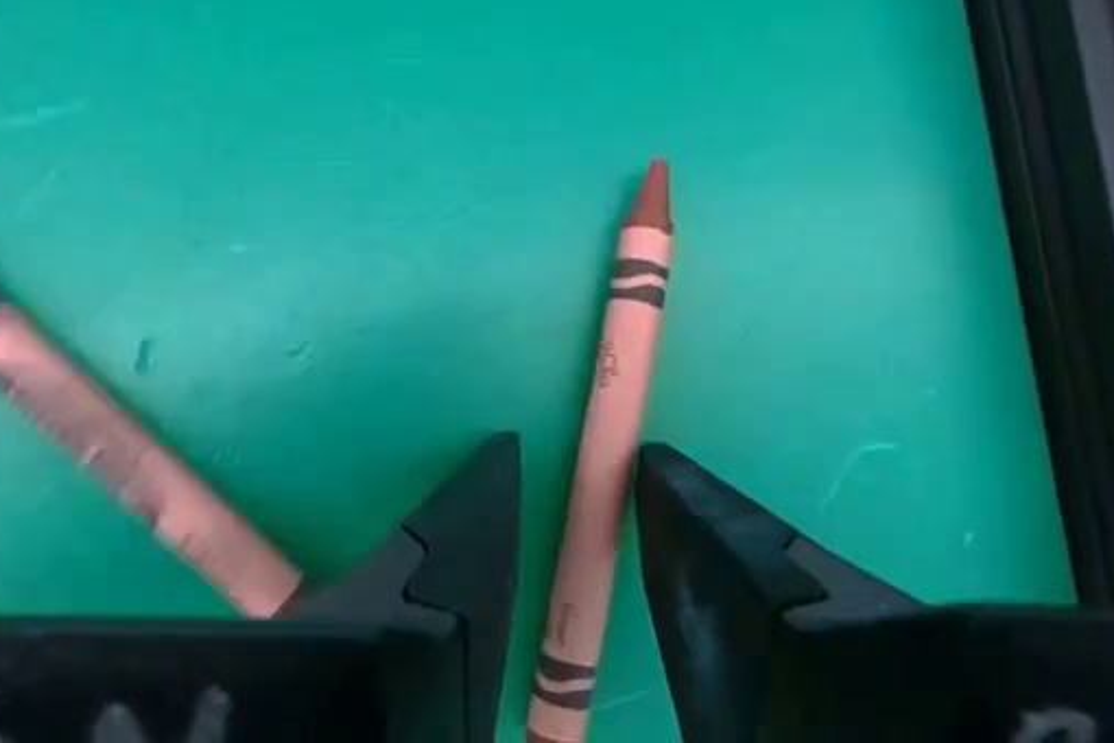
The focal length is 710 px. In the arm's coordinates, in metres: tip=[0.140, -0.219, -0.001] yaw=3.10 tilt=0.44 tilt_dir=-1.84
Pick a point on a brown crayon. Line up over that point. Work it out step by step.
Brown crayon: pixel (601, 442)
Going straight down, the gripper lands at: (565, 473)
Offset right in the picture ≈ 0.003 m
Offset up in the picture ≈ 0.005 m
Picture right, in the arm's axes = (cos(yaw), sin(yaw)) = (cos(3.10), sin(3.10)) = (-0.999, 0.042)
Picture up, in the arm's axes = (-sin(yaw), cos(yaw)) = (-0.042, -0.999)
Move = offset right × picture right + offset up × picture up = 0.003 × (-0.999, 0.042) + 0.005 × (-0.042, -0.999) = (-0.003, -0.005) m
Target = tip + move = (0.140, -0.219) + (-0.003, -0.005) = (0.137, -0.224) m
Length of the move = √((-0.003)² + (-0.005)²) = 0.006 m
Already lined up (within 0.02 m)? 0.006 < 0.02, so yes
